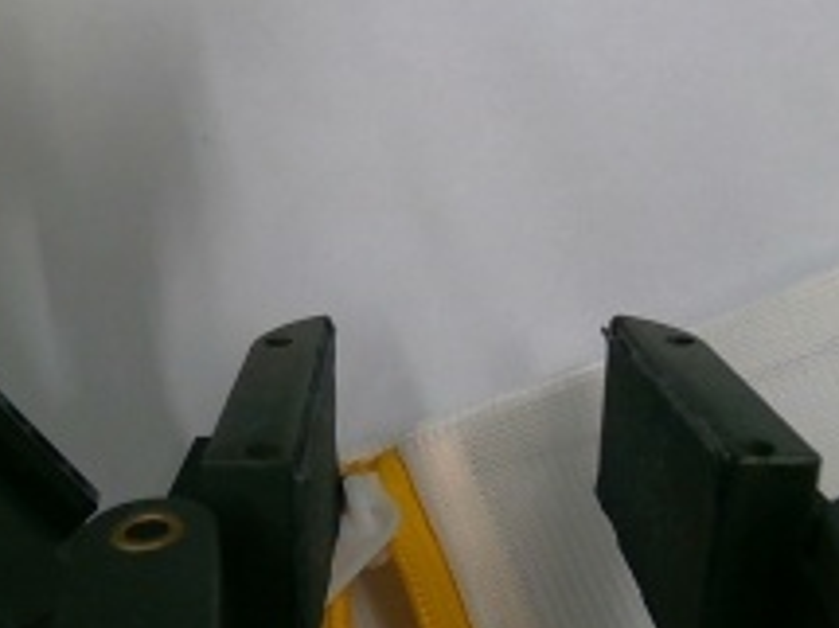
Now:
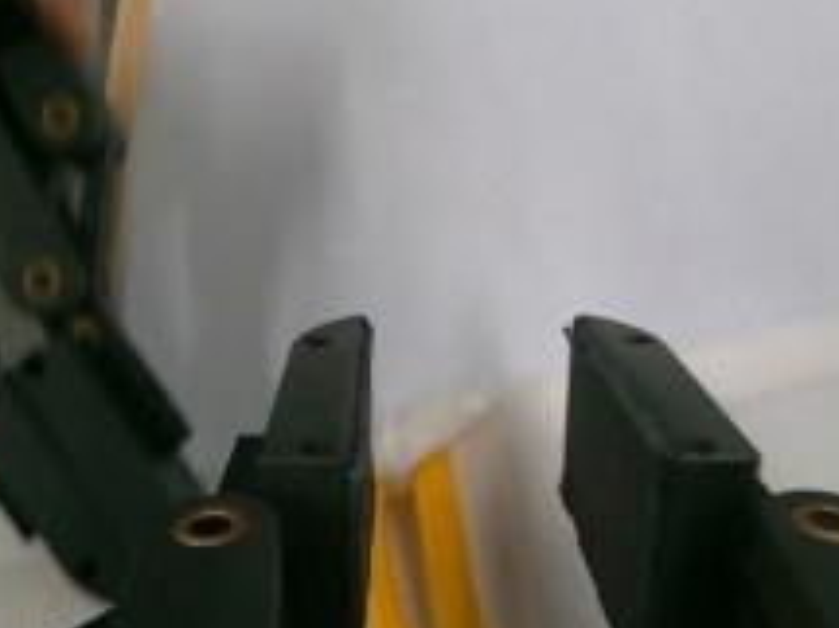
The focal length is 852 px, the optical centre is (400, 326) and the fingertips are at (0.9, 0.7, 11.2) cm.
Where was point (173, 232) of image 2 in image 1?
[18, 245]
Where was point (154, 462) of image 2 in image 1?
[57, 543]
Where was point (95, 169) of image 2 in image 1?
out of view
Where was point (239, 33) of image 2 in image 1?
[68, 0]
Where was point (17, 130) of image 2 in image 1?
out of view
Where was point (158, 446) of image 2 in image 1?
[59, 526]
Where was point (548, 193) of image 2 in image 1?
[463, 173]
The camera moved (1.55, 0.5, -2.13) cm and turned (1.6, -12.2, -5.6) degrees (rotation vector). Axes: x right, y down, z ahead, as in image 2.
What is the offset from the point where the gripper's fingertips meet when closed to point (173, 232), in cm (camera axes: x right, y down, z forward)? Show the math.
Same point in image 1: (18, 245)
Lens distortion: small
Without the rotation = (18, 245) rotated by (-1.6, 12.2, 5.6) degrees = (228, 248)
Parallax in x = 228 − 173 = 55 px
Pixels from centre = 228 − 400 = -172 px
Depth = (focal length × move right − pixels from centre × move ahead) / parallax = (852 × 1.55 − (-172) × (-2.13)) / 55 = (1320.6 − 366.36) / 55 = 954.24 / 55 = 17.3 cm
Right of the camera = (x − centre x) × depth / focal length = (173 − 400) × 17.3 / 852 = -4.6 cm
Down from the camera = (y − centre y) × depth / focal length = (232 − 326) × 17.3 / 852 = -1.9 cm
Offset = (right, down, depth) − fingertips = (-4.6, -1.9, 17.3) − (0.9, 0.7, 11.2) = (-5.5, -2.6, 6.1) cm
Would closing now pinch that exact spot? no
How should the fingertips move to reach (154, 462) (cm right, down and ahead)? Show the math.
Same point in image 1: (57, 543)
Lens distortion: small
Without the rotation = (57, 543) rotated by (-1.6, 12.2, 5.6) degrees = (233, 530)
Parallax in x = 233 − 154 = 79 px
Pixels from centre = 233 − 400 = -167 px
Depth = (focal length × move right − pixels from centre × move ahead) / parallax = (852 × 1.55 − (-167) × (-2.13)) / 79 = (1320.6 − 355.71) / 79 = 964.89 / 79 = 12.2 cm
Right of the camera = (x − centre x) × depth / focal length = (154 − 400) × 12.2 / 852 = -3.5 cm
Down from the camera = (y − centre y) × depth / focal length = (462 − 326) × 12.2 / 852 = 1.9 cm
Offset = (right, down, depth) − fingertips = (-3.5, 1.9, 12.2) − (0.9, 0.7, 11.2) = (-4.4, 1.2, 1.0) cm
Would closing now pinch that exact spot? maybe
